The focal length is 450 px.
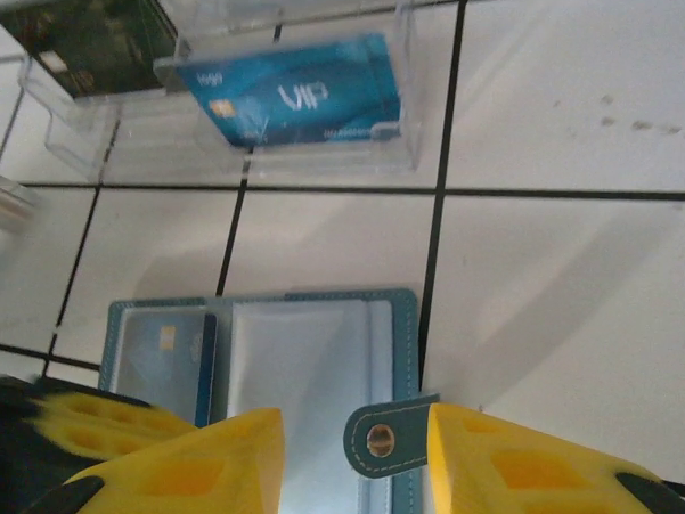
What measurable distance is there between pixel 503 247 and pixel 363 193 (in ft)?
0.216

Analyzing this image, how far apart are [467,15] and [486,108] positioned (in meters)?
0.052

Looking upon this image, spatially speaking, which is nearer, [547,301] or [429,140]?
[547,301]

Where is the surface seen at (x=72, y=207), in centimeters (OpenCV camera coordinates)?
(-16.1, -2.9, 26.7)

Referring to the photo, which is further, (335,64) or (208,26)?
(208,26)

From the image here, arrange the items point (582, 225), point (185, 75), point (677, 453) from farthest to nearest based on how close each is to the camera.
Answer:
point (185, 75) → point (582, 225) → point (677, 453)

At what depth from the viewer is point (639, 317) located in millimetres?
156

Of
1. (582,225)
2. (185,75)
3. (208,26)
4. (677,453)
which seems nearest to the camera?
(677,453)

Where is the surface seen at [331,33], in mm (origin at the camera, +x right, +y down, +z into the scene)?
(-6, -117, 237)

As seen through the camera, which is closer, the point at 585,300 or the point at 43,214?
the point at 585,300

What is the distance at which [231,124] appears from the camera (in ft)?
0.706

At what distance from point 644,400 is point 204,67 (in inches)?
8.12

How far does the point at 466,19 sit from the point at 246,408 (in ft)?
0.663

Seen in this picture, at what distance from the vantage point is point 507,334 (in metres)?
0.168

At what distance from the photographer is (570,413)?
15.4 cm

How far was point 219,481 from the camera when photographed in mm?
63

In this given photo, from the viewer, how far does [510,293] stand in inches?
6.78

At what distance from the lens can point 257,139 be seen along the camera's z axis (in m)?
0.222

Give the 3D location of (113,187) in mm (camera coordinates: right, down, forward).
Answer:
(-134, -41, 263)

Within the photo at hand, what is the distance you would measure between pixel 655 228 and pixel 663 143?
3.4 centimetres

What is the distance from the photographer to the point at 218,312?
0.205m

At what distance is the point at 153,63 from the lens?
0.210m

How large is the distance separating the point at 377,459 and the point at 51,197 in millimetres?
255
